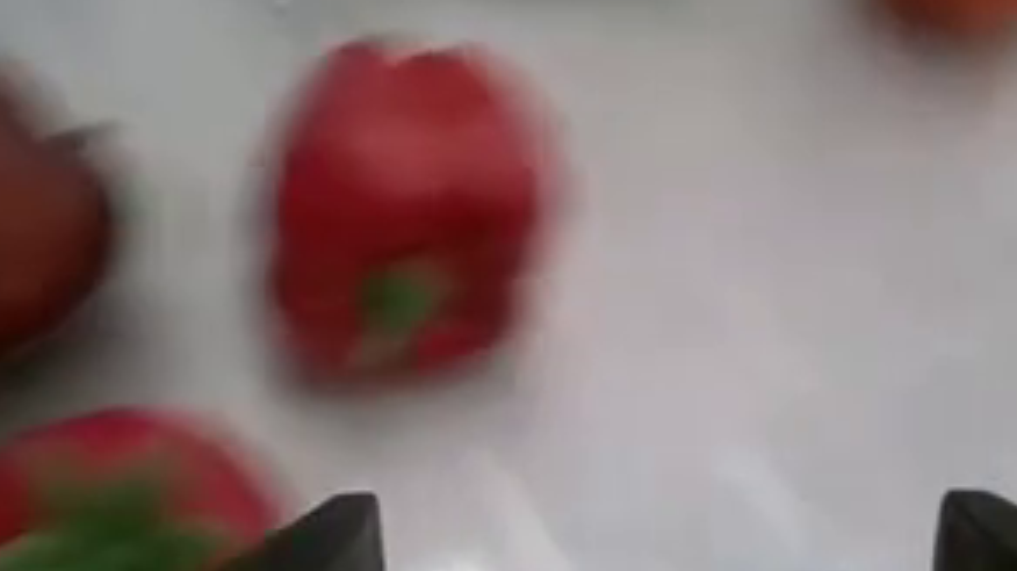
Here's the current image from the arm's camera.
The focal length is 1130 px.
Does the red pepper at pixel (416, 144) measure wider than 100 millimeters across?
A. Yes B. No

B.

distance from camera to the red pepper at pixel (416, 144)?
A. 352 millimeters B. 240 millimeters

B.

